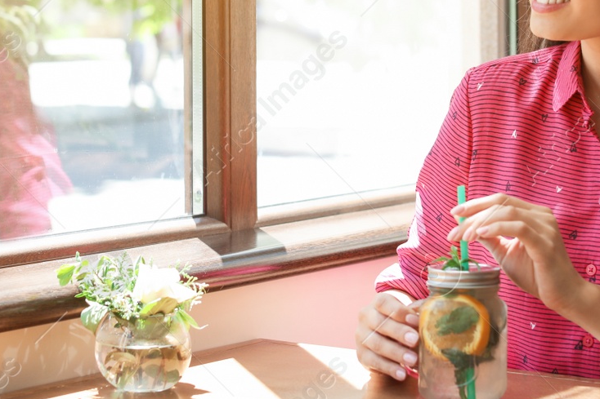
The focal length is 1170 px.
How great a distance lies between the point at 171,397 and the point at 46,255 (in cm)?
46

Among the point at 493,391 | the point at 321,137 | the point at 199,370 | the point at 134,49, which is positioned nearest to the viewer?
the point at 493,391

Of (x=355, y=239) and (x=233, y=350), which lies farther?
(x=355, y=239)

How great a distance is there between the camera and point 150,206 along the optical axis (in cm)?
223

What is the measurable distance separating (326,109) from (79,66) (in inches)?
31.0

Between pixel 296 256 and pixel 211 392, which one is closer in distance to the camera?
pixel 211 392

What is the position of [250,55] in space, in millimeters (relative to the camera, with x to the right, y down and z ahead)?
(-99, -289, 2324)

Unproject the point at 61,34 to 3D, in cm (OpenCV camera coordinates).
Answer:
(-42, -29, 204)

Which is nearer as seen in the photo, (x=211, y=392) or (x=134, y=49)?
(x=211, y=392)

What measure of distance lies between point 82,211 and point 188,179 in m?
0.27

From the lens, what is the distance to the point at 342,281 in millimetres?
2467

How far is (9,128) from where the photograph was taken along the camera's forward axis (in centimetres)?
197

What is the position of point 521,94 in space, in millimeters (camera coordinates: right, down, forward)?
(361, -172, 1911)

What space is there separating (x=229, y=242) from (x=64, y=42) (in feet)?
1.63

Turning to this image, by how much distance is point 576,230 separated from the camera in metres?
1.78

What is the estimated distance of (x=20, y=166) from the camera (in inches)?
78.4

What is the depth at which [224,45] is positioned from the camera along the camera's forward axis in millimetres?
2279

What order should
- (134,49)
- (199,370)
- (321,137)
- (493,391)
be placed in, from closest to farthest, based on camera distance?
(493,391) → (199,370) → (134,49) → (321,137)

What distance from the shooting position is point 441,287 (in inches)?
55.9

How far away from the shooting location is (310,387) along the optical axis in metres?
1.68

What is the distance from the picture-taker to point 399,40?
2.93m

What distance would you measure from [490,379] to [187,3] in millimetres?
1090

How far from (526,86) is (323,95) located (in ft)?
2.78
